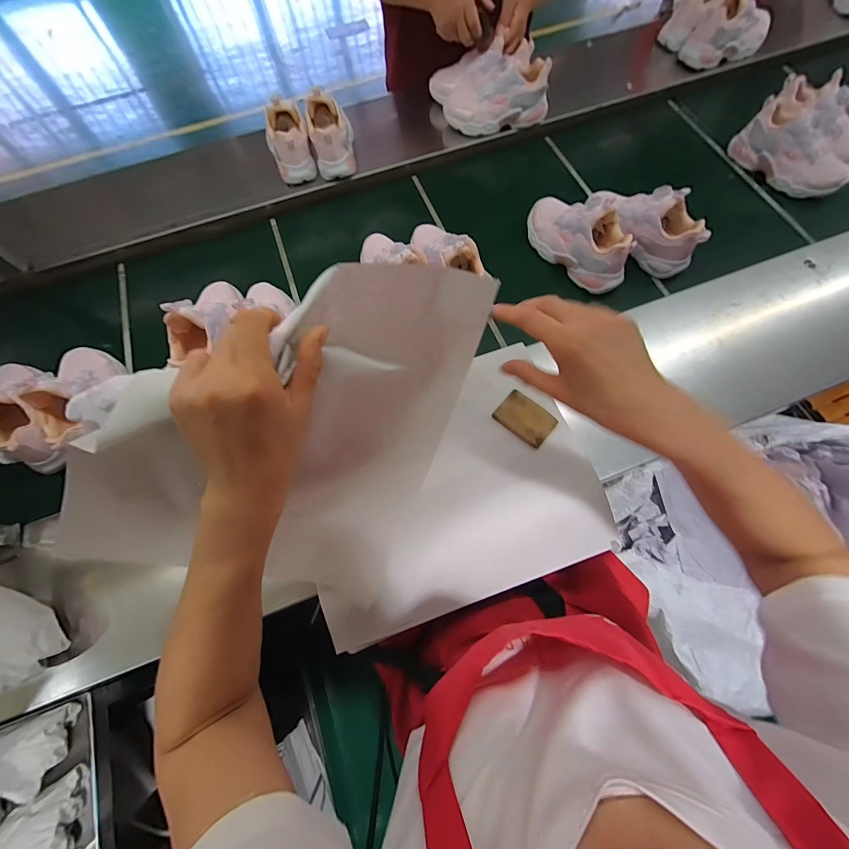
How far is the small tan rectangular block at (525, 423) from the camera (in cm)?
47.7
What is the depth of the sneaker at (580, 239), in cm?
64.0
